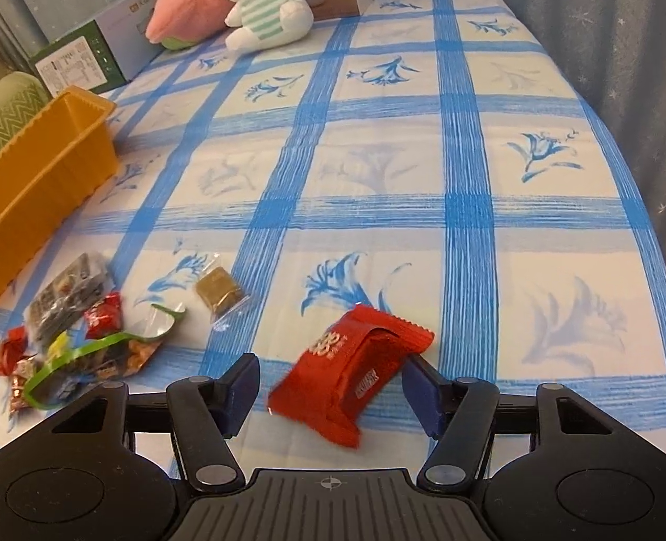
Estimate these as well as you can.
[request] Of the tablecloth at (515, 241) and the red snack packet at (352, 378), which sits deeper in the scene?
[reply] the tablecloth
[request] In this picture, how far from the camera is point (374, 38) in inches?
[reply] roughly 14.6 in
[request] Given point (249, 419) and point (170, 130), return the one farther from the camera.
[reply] point (170, 130)
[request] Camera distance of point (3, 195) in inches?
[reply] roughly 14.4 in
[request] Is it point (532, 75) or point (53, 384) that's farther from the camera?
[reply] point (532, 75)
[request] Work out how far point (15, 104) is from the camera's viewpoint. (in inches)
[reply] roughly 36.1 in
